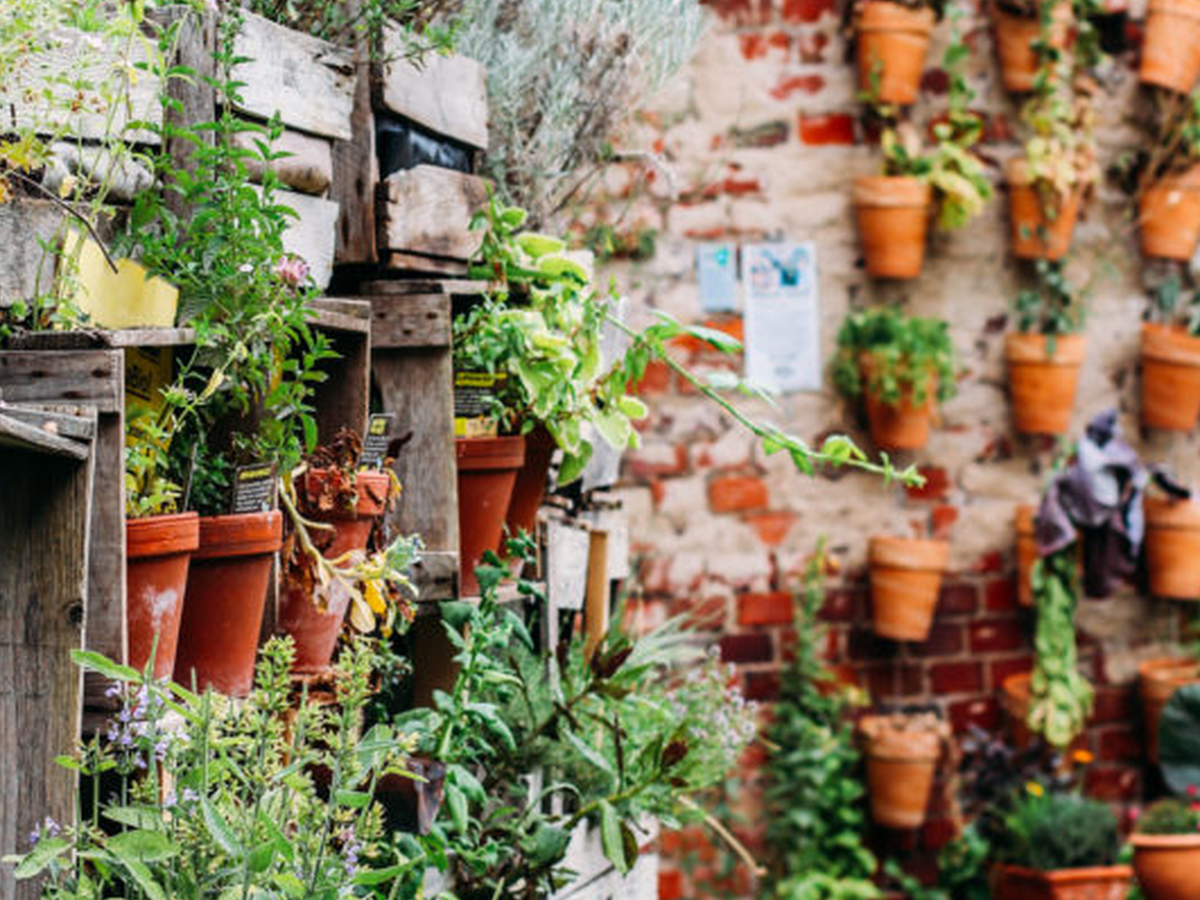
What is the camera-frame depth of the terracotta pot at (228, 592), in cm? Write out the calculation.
Edges: (244, 513), (206, 689)
Actual size across the line of sight ≈ 18.9 cm
Size in the image = sqrt((244 - 206)^2 + (689 - 513)^2) = 180 px
Focal length ≈ 1950 px
Depth = focal length * actual size / size in the image = 1950 * 18.9 / 180 = 204.8 cm
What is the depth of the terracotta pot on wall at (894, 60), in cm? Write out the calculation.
Edges: (894, 2), (894, 108)
Actual size across the line of sight ≈ 32.0 cm
Size in the image = 108 - 2 = 106 px
Depth = focal length * actual size / size in the image = 1950 * 32.0 / 106 = 588.7 cm
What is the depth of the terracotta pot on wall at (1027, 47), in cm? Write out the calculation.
Edges: (1020, 14), (1020, 95)
Actual size across the line of sight ≈ 25.1 cm
Size in the image = 95 - 14 = 81 px
Depth = focal length * actual size / size in the image = 1950 * 25.1 / 81 = 604.3 cm
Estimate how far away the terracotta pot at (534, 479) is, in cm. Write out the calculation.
Edges: (541, 424), (516, 535)
Actual size across the line of sight ≈ 16.4 cm
Size in the image = sqrt((541 - 516)^2 + (535 - 424)^2) = 114 px
Depth = focal length * actual size / size in the image = 1950 * 16.4 / 114 = 280.5 cm
